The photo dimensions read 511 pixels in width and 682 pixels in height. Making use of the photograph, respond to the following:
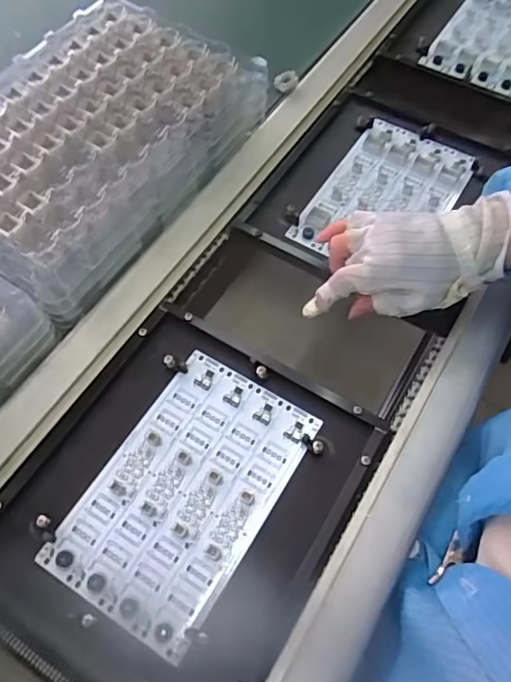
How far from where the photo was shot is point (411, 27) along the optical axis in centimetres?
70.6

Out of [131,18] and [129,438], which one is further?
[131,18]

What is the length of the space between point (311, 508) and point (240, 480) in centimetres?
7.6

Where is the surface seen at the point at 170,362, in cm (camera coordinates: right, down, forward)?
(-7.4, 2.0, 44.2)

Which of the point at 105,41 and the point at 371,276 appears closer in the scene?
the point at 371,276

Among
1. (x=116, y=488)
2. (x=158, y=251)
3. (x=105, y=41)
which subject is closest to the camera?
(x=116, y=488)

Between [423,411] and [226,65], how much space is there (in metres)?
0.40

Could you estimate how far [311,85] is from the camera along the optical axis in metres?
0.65

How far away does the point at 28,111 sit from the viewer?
0.51m

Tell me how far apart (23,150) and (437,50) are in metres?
0.53

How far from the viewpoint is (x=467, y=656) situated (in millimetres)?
252

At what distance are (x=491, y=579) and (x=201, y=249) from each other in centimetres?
37.1

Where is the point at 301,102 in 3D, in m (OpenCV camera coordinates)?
(0.055, -0.286, 0.633)

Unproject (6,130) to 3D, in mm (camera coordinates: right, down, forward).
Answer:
(-236, -197, 491)

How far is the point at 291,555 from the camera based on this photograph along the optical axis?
16.62 inches

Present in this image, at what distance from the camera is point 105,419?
0.44m

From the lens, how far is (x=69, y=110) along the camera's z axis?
1.654ft

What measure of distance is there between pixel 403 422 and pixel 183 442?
7.30 inches

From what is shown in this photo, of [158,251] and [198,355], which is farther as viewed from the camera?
[158,251]

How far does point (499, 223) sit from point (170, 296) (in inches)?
11.55

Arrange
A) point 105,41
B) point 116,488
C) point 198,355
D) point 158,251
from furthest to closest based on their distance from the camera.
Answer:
point 105,41 > point 158,251 > point 198,355 > point 116,488

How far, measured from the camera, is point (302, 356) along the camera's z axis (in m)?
0.62

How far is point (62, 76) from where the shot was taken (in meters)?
0.53
